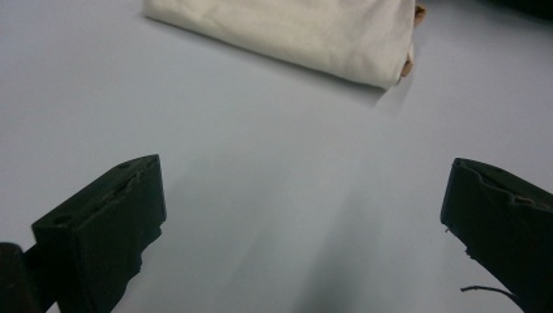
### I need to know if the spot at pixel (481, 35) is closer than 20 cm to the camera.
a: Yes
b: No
b

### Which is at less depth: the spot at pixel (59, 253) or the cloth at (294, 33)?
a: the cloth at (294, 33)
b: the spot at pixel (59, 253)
b

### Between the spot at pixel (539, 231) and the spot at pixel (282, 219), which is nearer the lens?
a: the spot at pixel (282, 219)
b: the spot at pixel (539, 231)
b

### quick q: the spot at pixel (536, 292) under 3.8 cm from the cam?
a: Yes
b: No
b

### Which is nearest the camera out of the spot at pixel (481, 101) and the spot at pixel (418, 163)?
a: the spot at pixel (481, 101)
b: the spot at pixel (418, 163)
b

